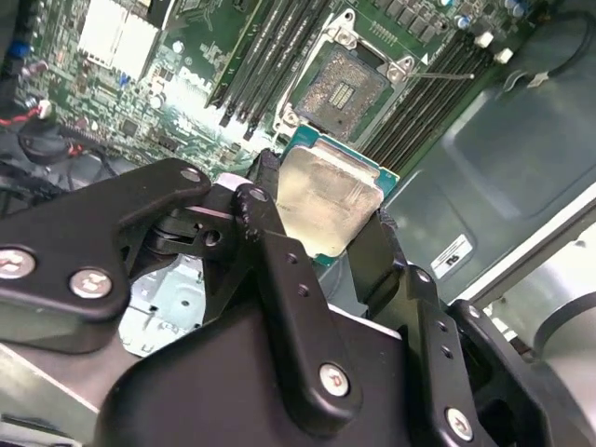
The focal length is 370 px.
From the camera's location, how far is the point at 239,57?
0.843ft

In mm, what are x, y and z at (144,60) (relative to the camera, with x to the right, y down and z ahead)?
(-109, -115, 263)

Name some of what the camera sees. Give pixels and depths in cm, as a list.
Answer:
- cpu (328, 191): 14.2 cm

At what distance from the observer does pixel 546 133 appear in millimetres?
219

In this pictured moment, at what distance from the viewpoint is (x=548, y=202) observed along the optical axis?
0.193 m

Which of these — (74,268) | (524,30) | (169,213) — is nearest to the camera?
(74,268)

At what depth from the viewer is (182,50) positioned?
0.267 metres

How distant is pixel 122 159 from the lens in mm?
327

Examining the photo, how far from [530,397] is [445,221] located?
185 mm

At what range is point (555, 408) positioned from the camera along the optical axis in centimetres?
8.6

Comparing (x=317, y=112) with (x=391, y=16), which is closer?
(x=391, y=16)

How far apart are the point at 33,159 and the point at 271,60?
20.7cm

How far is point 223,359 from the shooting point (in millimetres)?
63

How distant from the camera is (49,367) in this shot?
0.055 metres

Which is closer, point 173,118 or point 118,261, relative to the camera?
point 118,261

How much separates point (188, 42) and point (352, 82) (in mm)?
123

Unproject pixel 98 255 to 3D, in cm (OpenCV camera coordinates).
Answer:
(-3.5, 0.6, 6.5)

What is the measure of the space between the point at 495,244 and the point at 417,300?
5.35 inches
